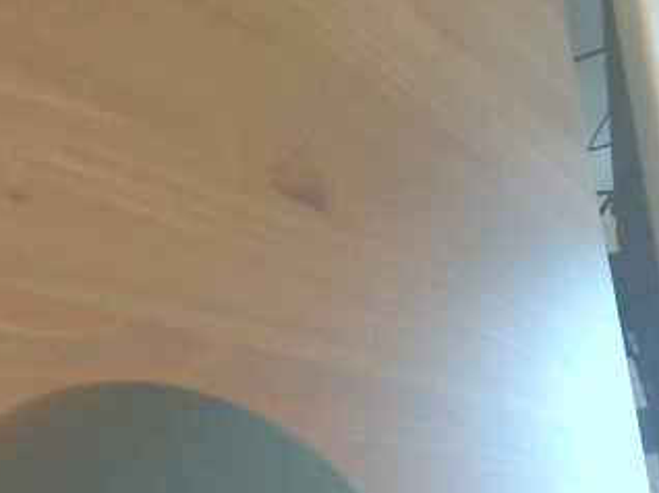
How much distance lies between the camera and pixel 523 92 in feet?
2.09

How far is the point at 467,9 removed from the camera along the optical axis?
1.888ft

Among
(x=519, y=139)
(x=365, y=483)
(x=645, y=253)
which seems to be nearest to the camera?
(x=365, y=483)

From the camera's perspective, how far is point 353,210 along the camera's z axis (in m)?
0.40

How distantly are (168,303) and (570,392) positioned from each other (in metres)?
0.35

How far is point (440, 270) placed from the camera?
0.46 m

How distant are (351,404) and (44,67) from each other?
150 millimetres

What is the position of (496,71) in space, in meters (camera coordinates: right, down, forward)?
(0.078, -0.082, 0.601)

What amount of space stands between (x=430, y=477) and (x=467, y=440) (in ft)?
0.14

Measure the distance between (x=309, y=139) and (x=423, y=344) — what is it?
3.59 inches

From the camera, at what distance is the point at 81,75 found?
27.2cm

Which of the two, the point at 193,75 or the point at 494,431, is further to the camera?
the point at 494,431

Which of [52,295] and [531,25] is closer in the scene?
[52,295]

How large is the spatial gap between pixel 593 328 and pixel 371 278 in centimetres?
29.4

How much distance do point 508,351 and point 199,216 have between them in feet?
0.80

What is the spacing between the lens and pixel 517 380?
1.703 ft

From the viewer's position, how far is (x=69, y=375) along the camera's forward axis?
243mm

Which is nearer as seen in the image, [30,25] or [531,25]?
[30,25]

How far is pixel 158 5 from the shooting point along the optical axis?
0.31 meters

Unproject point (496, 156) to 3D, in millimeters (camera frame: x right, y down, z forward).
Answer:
(74, -40, 569)

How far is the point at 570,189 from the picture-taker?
0.69 meters

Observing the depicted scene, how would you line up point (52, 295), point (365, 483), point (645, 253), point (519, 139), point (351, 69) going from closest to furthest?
point (52, 295)
point (365, 483)
point (351, 69)
point (519, 139)
point (645, 253)

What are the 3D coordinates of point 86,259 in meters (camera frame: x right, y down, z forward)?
(-0.051, 0.003, 0.257)
